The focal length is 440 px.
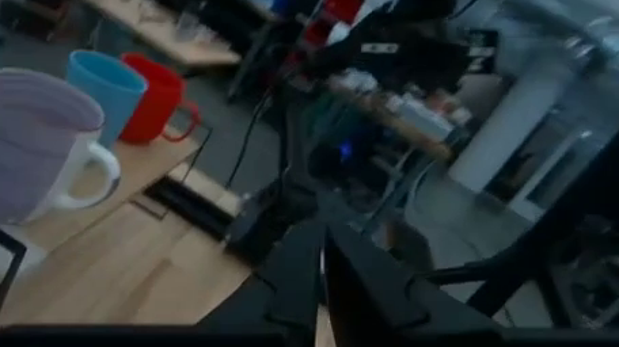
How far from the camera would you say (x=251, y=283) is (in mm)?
71

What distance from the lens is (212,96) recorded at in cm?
371.9

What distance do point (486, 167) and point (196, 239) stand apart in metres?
4.352

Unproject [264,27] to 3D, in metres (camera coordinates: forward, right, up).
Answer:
(3.753, -0.396, 1.256)

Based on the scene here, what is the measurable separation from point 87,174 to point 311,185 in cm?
37.3

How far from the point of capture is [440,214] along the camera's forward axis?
3.857m

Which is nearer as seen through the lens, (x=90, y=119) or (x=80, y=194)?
(x=90, y=119)

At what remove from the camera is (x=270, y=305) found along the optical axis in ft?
0.210

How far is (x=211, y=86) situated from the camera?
392.6 centimetres

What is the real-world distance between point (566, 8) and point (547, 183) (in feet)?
5.542

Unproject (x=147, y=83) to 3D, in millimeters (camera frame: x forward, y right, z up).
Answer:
(521, -197, 109)

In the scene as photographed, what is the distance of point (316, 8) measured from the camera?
3.845m

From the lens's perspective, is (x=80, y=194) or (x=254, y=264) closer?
(x=80, y=194)

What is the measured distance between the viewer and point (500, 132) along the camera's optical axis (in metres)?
4.446

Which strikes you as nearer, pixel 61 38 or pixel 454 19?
pixel 454 19

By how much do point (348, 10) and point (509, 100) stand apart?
6.044 ft

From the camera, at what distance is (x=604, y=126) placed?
14.037 ft
